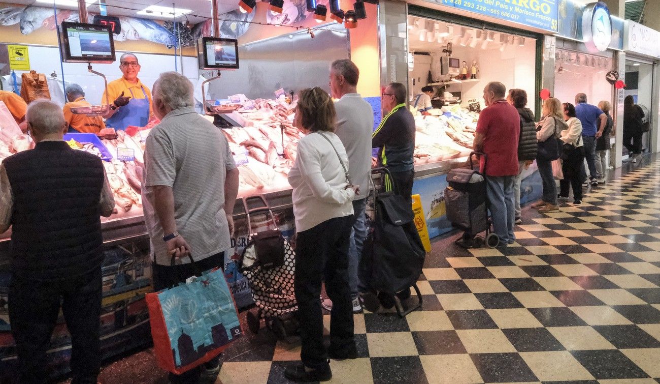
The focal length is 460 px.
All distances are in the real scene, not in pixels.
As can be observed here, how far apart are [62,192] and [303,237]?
1.20 m

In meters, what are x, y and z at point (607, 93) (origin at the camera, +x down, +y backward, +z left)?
(-2.34, -10.88, -6.59)

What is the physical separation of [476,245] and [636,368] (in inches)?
98.9

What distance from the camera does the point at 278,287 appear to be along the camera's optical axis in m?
3.06

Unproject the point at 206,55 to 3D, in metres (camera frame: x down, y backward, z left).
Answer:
(-1.02, -3.45, 0.93)

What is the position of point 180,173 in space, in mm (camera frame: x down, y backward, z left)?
(-92, -2252, 733)

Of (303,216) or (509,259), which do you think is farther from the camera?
(509,259)

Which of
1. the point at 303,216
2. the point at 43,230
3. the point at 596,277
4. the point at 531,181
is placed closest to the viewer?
the point at 43,230

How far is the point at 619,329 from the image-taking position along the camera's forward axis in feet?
10.3

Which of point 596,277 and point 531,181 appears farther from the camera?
point 531,181

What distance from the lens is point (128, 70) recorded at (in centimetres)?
453

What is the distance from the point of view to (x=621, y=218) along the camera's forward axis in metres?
6.21

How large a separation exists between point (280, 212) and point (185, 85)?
155 centimetres

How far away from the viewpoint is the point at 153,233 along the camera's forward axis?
7.63 feet

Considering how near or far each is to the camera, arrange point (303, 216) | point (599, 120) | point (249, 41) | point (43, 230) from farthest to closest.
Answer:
point (599, 120), point (249, 41), point (303, 216), point (43, 230)

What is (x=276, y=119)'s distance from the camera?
471cm

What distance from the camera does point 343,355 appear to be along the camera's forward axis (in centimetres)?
283

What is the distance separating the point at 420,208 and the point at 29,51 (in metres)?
7.11

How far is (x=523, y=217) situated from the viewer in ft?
21.2

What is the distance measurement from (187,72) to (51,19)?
2.40 m

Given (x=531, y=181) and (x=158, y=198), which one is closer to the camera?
(x=158, y=198)

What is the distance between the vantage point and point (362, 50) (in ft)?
15.8

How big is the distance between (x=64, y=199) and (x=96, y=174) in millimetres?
194
